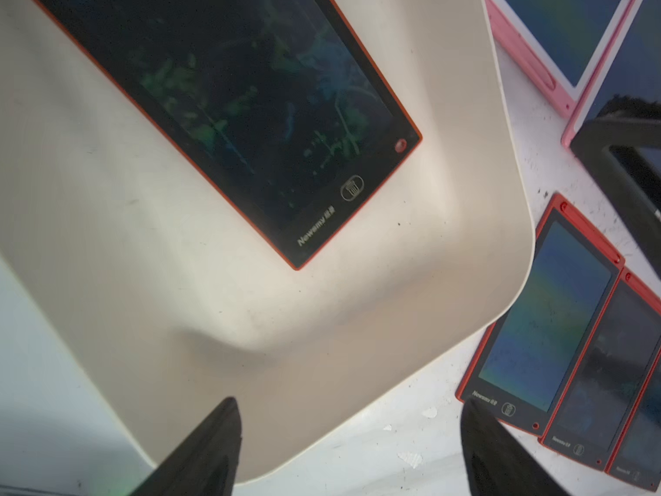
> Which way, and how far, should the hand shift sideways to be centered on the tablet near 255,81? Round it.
left 6 centimetres
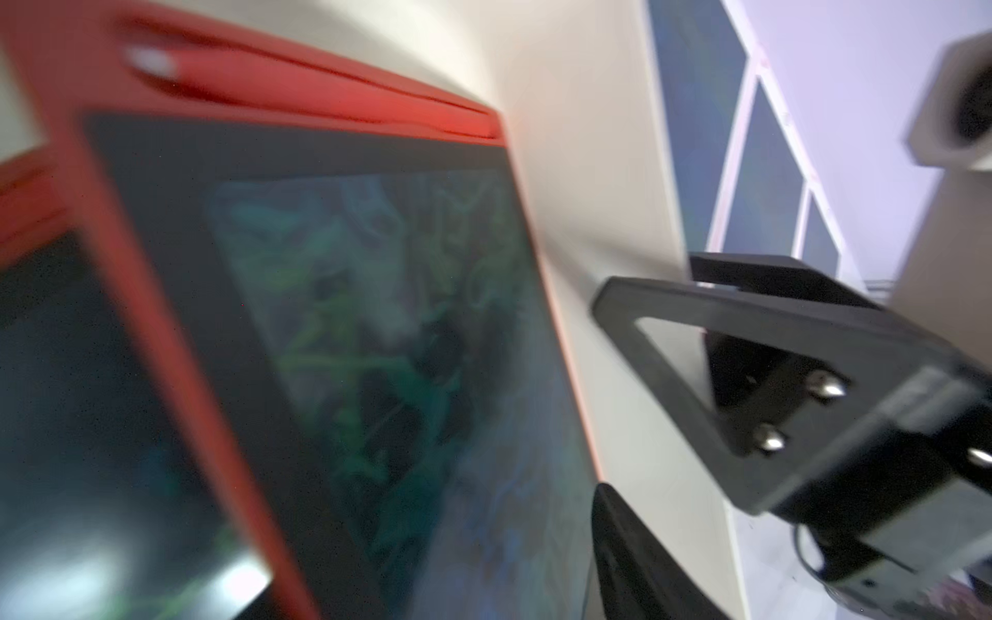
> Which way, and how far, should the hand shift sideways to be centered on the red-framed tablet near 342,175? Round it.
left 3 centimetres
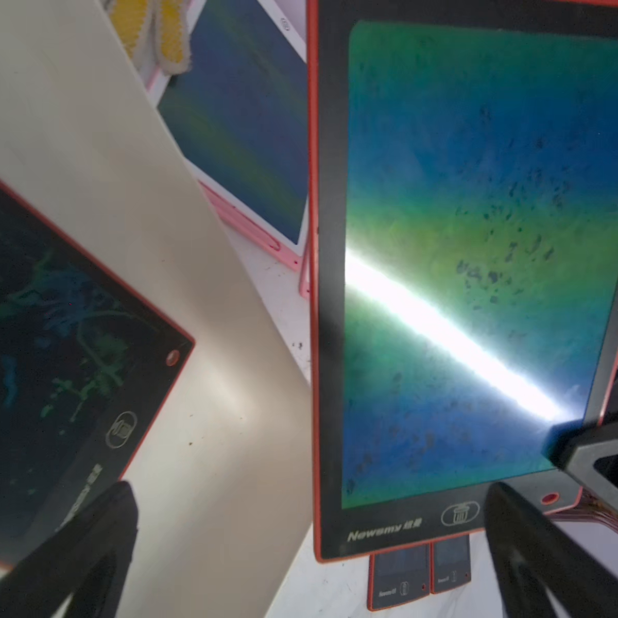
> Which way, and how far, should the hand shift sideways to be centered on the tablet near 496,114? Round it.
right 6 centimetres
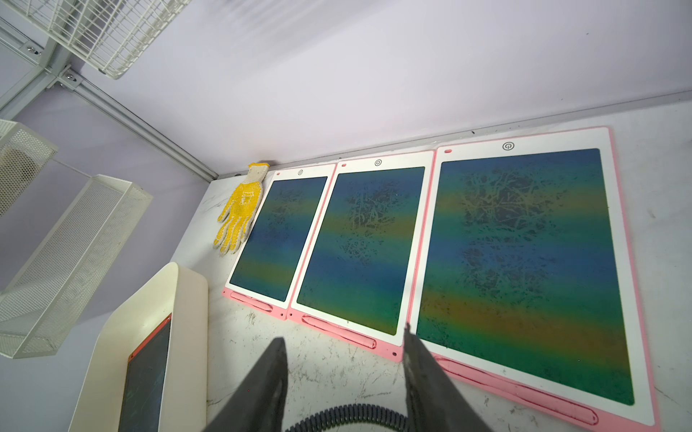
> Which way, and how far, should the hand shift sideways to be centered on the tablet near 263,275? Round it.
left 15 centimetres
